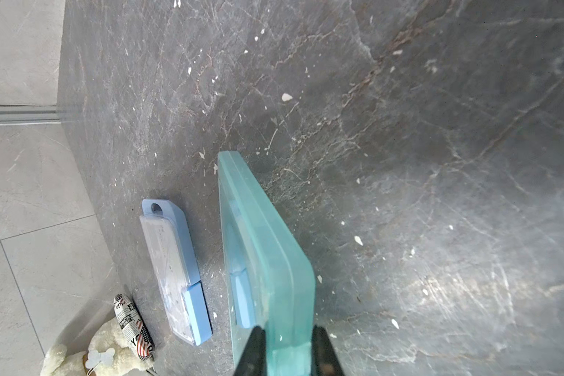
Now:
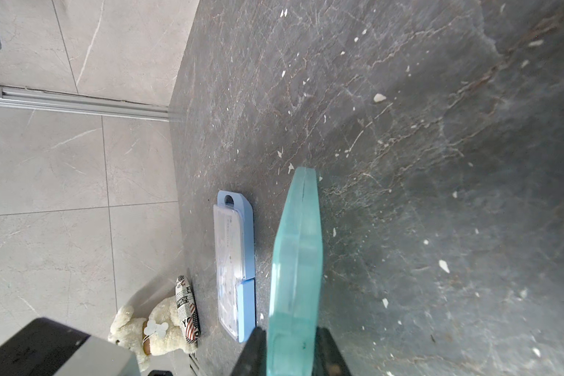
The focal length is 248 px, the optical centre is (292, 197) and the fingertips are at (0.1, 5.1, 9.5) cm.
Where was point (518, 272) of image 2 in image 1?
[408, 236]
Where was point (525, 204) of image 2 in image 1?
[406, 184]
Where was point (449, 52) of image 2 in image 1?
[337, 56]
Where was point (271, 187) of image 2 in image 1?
[200, 189]
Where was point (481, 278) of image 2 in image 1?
[385, 245]
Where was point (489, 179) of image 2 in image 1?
[380, 166]
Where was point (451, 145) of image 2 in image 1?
[350, 139]
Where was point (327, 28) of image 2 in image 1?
[226, 24]
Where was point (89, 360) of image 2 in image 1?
out of view
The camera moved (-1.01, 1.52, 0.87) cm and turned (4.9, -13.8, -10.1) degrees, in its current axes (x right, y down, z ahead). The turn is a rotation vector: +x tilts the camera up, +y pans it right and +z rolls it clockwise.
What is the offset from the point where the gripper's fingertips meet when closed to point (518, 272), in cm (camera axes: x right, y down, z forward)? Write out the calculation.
Match in image 1: (408, 236)
Lens distortion: small
Without the rotation = (408, 236) rotated by (-4.9, 13.8, 10.1) degrees = (482, 296)
Parallax in x = 482 - 518 = -36 px
Pixels from centre = 482 - 292 = 190 px
Depth = (focal length * move right - pixels from centre * move ahead) / parallax = (248 * (-1.01) - 190 * 0.87) / (-36) = (-250.48 - 165.3) / (-36) = -415.78 / (-36) = 11.5 cm
Right of the camera ≈ 10.6 cm
Down from the camera ≈ 3.3 cm
From the fingertips = (right, down, depth) - fingertips = (10.6, 3.3, 11.5) - (0.1, 5.1, 9.5) = (10.5, -1.8, 2.0) cm
Between the fingers? no
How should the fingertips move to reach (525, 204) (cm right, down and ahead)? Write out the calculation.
Match in image 1: (406, 184)
Lens distortion: small
Without the rotation = (406, 184) rotated by (-4.9, 13.8, 10.1) degrees = (488, 234)
Parallax in x = 488 - 525 = -37 px
Pixels from centre = 488 - 292 = 196 px
Depth = (focal length * move right - pixels from centre * move ahead) / parallax = (248 * (-1.01) - 196 * 0.87) / (-37) = (-250.48 - 170.52) / (-37) = -421 / (-37) = 11.4 cm
Right of the camera = (x - centre x) * depth / focal length = (525 - 292) * 11.4 / 248 = 10.7 cm
Down from the camera = (y - centre y) * depth / focal length = (204 - 197) * 11.4 / 248 = 0.3 cm
From the fingertips = (right, down, depth) - fingertips = (10.7, 0.3, 11.4) - (0.1, 5.1, 9.5) = (10.6, -4.8, 1.9) cm
Between the fingers? no
